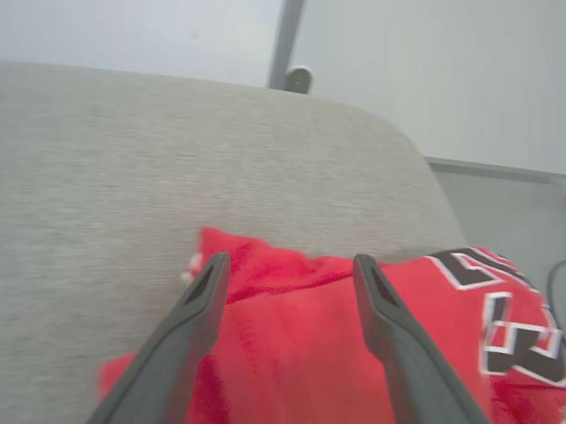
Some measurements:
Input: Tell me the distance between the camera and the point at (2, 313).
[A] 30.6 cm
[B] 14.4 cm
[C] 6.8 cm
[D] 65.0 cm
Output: B
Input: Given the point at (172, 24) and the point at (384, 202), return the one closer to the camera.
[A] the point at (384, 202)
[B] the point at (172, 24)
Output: A
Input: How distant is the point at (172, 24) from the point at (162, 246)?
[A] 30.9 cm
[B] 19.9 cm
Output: A
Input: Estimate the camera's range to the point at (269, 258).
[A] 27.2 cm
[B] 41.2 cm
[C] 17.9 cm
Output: C
